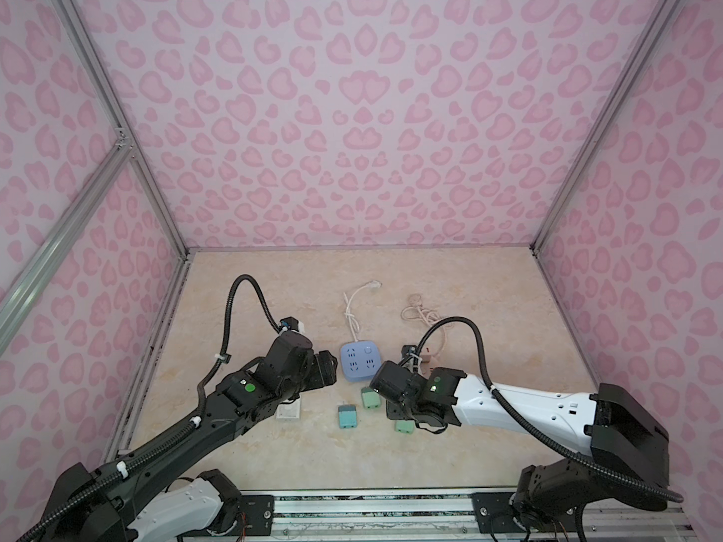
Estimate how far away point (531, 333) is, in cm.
102.7
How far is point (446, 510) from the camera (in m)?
0.765
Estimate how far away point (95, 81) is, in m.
0.828
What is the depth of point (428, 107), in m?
0.926
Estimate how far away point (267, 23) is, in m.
0.789
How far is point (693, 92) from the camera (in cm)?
72.5
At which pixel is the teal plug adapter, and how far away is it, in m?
(348, 415), 0.862 m
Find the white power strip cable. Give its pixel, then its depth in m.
(373, 284), 1.112 m
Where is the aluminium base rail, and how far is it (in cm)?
(393, 519), 75.1 cm
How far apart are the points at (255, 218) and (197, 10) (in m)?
0.540
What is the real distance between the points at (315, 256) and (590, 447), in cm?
91.0
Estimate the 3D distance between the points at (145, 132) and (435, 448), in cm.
104.5
